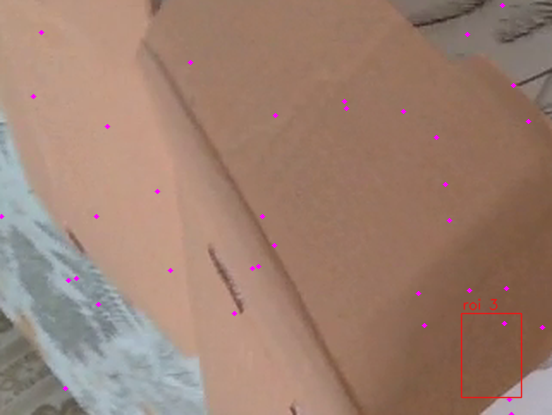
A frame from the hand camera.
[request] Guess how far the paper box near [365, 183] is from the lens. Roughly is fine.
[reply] Around 10 centimeters
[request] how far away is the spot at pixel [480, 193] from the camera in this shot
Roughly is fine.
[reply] Around 9 centimeters
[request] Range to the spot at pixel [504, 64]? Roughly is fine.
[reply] Around 13 centimeters
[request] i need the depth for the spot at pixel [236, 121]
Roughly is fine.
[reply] Around 12 centimeters
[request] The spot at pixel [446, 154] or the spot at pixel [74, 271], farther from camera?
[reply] The spot at pixel [74, 271]
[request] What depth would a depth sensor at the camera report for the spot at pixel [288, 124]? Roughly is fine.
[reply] Around 11 centimeters
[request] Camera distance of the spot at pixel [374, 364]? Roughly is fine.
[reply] Around 9 centimeters
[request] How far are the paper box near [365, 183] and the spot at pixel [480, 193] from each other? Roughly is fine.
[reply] Around 2 centimeters
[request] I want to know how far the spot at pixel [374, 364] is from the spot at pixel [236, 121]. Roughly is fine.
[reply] Around 5 centimeters
